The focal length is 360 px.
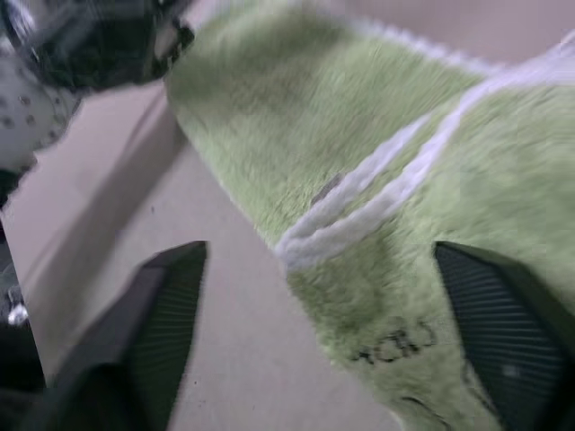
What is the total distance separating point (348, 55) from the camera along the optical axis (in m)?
0.176

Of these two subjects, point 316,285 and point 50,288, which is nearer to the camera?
point 316,285

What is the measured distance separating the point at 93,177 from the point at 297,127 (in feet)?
0.625

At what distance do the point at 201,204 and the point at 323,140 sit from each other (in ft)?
0.269

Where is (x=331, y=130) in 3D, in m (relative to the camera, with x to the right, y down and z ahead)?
(0.022, -0.038, 0.158)

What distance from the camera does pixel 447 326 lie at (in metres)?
0.092

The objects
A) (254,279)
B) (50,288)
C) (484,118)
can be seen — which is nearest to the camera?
(484,118)

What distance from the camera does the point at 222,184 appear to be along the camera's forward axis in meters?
0.195

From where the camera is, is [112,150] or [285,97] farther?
[112,150]

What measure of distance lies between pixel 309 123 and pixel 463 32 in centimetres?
7.5

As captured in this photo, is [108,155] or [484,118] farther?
[108,155]

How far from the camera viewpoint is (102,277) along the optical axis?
22.7 cm

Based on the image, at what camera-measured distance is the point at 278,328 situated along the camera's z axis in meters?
0.148

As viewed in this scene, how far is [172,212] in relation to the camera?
0.214 m

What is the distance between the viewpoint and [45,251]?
0.277m

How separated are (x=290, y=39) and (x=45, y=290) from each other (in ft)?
0.794

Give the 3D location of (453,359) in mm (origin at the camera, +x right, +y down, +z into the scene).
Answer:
(44, 37, 91)

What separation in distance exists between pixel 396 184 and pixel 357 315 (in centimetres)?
4.4

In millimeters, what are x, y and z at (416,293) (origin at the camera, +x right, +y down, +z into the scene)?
(37, 22, 99)

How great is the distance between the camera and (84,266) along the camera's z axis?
0.798ft

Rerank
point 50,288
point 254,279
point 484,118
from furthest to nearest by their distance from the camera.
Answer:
1. point 50,288
2. point 254,279
3. point 484,118

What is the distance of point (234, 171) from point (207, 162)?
0.029 meters

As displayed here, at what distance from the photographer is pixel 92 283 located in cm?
23.1
